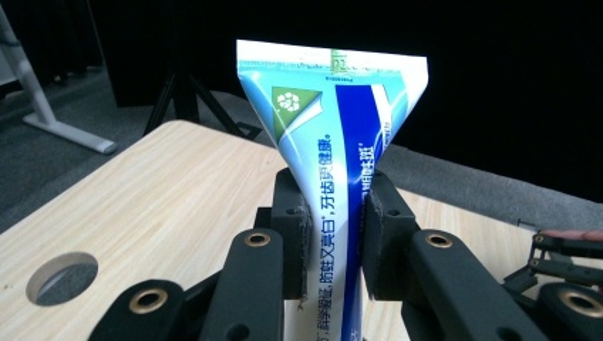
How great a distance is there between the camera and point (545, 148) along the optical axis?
3.666 ft

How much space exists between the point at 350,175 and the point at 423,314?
3.8cm

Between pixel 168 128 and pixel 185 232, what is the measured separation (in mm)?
194

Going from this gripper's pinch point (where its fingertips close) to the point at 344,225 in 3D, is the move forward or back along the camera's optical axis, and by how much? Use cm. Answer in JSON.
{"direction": "back", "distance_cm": 2.7}

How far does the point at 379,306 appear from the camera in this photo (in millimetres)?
273

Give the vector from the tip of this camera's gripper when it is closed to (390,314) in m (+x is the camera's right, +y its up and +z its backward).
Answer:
(0.068, -0.118, -0.155)

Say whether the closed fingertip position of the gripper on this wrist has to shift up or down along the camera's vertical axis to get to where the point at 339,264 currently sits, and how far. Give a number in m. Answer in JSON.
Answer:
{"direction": "down", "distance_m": 0.019}

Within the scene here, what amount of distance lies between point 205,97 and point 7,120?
0.977 m

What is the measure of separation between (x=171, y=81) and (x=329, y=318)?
145.6 centimetres

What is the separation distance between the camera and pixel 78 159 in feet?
4.342

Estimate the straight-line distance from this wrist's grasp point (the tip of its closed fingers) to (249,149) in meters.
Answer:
0.319

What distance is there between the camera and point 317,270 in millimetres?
88

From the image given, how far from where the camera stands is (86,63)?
1.899 metres

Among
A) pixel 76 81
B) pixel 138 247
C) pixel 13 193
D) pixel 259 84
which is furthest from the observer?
pixel 76 81

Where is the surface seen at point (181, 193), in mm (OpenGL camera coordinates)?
(-135, -26, -345)

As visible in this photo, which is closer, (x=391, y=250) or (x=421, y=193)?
(x=391, y=250)

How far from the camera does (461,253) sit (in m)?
0.066

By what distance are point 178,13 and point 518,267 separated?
1.330m

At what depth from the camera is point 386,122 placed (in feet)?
0.302

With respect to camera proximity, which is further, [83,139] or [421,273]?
[83,139]

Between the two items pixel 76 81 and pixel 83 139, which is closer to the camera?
pixel 83 139

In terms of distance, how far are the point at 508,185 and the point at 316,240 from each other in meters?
1.765

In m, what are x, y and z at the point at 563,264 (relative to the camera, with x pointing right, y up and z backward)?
(0.217, -0.078, -0.253)

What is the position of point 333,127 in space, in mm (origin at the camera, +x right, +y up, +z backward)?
(9, 12, -88)

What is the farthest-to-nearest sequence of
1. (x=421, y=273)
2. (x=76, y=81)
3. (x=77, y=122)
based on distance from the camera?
(x=76, y=81) → (x=77, y=122) → (x=421, y=273)

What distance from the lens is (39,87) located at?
4.411 feet

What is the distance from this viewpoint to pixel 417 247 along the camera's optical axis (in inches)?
2.71
